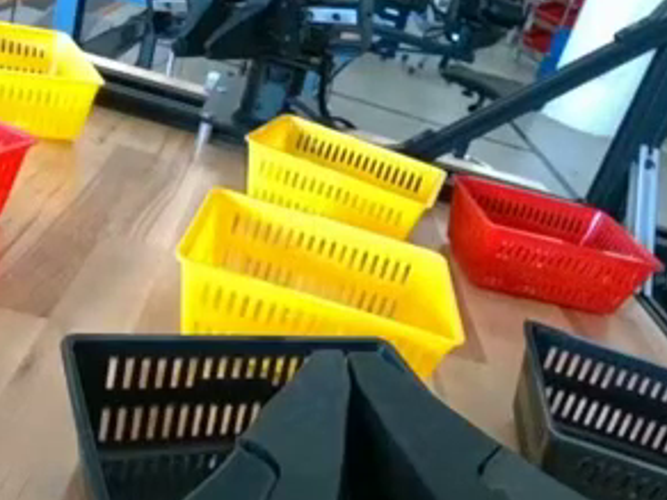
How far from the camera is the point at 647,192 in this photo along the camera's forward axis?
69.0 centimetres

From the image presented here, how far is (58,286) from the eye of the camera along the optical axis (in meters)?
0.415

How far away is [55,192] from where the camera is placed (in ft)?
1.712

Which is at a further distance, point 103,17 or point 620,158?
point 103,17

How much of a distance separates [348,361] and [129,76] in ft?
2.417

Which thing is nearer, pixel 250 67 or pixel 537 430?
pixel 537 430

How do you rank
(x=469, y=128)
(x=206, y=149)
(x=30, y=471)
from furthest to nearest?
(x=469, y=128)
(x=206, y=149)
(x=30, y=471)

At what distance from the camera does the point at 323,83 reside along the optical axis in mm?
724

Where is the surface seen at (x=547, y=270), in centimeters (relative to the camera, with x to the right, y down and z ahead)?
(16.5, 1.6, 58.7)

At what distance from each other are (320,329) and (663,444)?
8.70 inches

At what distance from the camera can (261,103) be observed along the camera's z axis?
742 mm

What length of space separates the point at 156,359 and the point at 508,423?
221 millimetres

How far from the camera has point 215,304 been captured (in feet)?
1.274

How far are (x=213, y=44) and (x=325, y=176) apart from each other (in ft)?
0.503

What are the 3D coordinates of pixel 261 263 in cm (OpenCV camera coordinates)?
(-4.8, 0.9, 48.5)

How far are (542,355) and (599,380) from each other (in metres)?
0.036

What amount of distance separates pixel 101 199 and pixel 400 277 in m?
0.226

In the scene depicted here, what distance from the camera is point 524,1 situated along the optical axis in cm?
336.1

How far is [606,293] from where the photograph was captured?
603 mm

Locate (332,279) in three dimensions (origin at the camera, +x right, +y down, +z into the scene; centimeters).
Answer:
(-0.2, 2.0, 48.6)

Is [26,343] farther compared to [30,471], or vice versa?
[26,343]

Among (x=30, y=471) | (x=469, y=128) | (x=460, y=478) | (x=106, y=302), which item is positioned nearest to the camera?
(x=460, y=478)

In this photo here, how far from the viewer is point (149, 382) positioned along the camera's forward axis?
0.311 m
